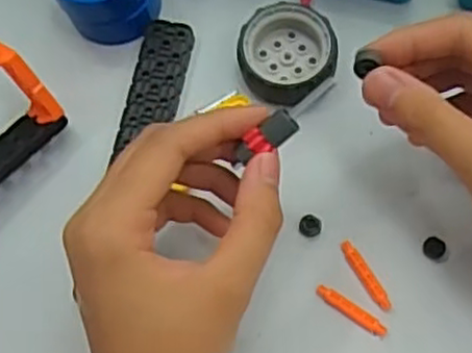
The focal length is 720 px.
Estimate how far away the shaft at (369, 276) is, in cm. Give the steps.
Edge pixels: (342, 241), (389, 311)
Actual size ≈ 4.0 cm
Size in pixels = √((389 - 342)² + (311 - 241)²) = 84 px
Distance from the camera = focal length · actual size / size in pixels = 720 · 4.0 / 84 = 34.3 cm
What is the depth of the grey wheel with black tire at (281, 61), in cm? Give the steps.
Edge pixels: (287, 1), (287, 108)
Actual size ≈ 5.4 cm
Size in pixels = 108 - 1 = 107 px
Distance from the camera = focal length · actual size / size in pixels = 720 · 5.4 / 107 = 36.3 cm
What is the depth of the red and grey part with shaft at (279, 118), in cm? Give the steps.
Edge pixels: (232, 165), (335, 79)
Actual size ≈ 5.5 cm
Size in pixels = √((335 - 232)² + (165 - 79)²) = 134 px
Distance from the camera = focal length · actual size / size in pixels = 720 · 5.5 / 134 = 29.6 cm
